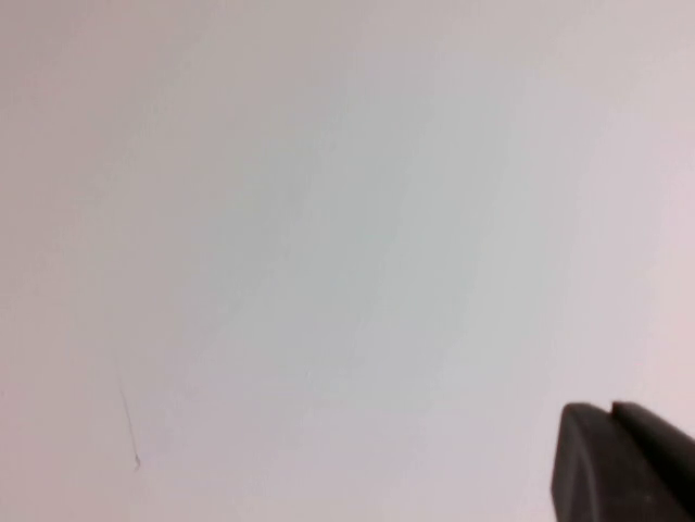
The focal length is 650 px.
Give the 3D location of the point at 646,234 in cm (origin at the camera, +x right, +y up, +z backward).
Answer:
(17.8, 2.0, -38.5)

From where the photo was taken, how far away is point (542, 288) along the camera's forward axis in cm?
38.7

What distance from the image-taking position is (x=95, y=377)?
15.18 inches

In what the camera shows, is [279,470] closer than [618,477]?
No

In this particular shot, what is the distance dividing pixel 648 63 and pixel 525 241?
0.120 metres

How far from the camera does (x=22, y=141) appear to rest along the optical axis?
369 millimetres

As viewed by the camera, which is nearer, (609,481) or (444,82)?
(609,481)

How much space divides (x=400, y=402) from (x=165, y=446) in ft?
0.464

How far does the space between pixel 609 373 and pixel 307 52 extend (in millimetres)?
257

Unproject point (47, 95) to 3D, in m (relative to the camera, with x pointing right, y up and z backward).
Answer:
(-0.162, 0.096, -0.366)

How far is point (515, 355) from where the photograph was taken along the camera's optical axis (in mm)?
391

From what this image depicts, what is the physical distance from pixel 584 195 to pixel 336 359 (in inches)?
6.81

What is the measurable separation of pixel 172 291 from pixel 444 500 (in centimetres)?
20.6

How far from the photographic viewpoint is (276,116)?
0.371 metres

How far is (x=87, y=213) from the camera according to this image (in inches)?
14.77

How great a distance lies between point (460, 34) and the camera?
368 millimetres

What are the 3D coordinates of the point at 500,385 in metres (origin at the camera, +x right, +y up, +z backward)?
(0.096, -0.070, -0.393)

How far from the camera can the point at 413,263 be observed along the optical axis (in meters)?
0.383

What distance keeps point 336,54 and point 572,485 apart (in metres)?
0.307

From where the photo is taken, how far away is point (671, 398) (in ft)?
1.303
